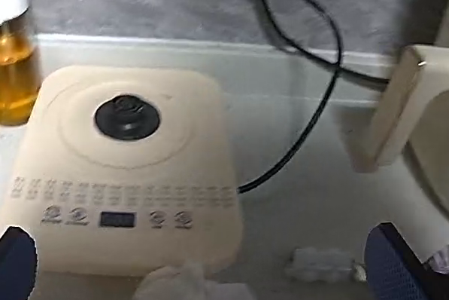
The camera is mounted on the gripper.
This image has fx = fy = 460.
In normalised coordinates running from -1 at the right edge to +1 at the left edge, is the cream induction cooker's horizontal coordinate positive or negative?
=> positive
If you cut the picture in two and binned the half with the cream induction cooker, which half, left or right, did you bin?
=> left
